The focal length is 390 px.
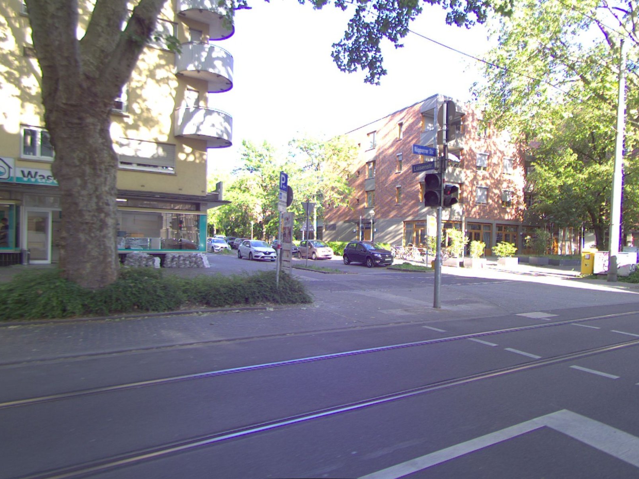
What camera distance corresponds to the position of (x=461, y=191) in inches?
1412

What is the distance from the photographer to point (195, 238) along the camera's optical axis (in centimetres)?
1882

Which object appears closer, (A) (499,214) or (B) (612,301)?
(B) (612,301)

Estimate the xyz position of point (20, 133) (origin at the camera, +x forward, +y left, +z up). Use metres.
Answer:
(15.59, 11.95, 4.06)

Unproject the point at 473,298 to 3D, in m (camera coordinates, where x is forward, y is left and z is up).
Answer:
(10.51, -4.10, -1.52)

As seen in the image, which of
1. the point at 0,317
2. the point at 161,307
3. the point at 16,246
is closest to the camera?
the point at 0,317

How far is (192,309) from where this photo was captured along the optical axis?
7567mm

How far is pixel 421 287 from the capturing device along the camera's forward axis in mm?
12946

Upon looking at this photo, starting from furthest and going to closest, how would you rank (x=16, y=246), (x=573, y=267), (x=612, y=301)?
(x=573, y=267) > (x=16, y=246) > (x=612, y=301)

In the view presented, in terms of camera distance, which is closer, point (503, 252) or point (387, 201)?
point (503, 252)

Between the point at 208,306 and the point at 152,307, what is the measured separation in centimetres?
104

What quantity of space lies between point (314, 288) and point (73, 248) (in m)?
6.26

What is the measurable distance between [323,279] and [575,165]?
3430 cm

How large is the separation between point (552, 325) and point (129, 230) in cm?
1861

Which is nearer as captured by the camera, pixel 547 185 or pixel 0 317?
pixel 0 317

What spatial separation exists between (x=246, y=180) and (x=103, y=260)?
4987 centimetres

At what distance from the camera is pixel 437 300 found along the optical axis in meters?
10.00

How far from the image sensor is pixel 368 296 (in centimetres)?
1028

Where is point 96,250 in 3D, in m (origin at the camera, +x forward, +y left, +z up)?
(7.05, 4.04, -0.19)

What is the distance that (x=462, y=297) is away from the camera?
419 inches

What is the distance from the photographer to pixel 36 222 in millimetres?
18956

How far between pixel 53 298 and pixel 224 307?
2.90 meters

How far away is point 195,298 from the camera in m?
8.28
